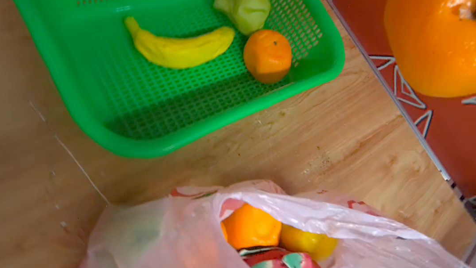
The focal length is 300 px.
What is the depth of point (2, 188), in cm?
30.9
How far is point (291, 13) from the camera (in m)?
0.49
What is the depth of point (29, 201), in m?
0.31
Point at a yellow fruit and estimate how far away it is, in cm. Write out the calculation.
Location: (178, 53)
Edges: (133, 40), (226, 50)
Size in the image = sqrt((226 - 133)^2 + (50 - 40)^2) = 94 px
Real size: about 13.1 cm
Depth = focal length * real size / size in the image = 300 * 13.1 / 94 = 41.8 cm
